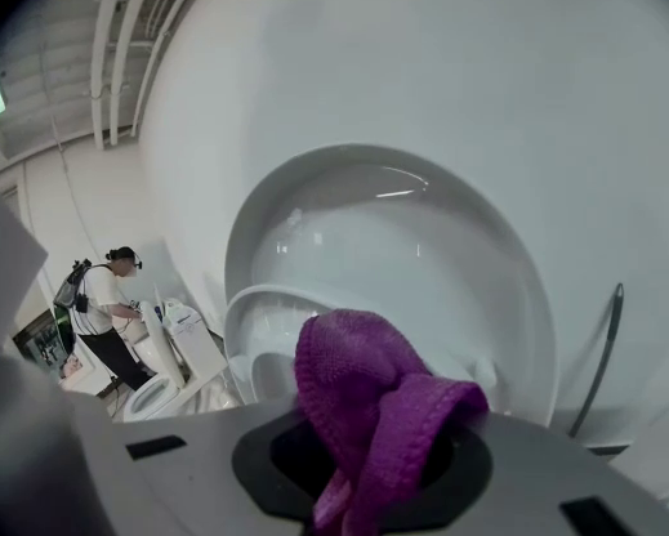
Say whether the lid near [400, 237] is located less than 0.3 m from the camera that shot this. Yes.
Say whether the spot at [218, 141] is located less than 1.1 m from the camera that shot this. Yes.
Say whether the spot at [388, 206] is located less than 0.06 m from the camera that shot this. No.
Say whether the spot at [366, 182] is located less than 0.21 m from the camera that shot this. Yes.
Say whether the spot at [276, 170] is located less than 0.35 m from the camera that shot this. Yes.
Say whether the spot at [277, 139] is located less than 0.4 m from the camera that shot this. No.
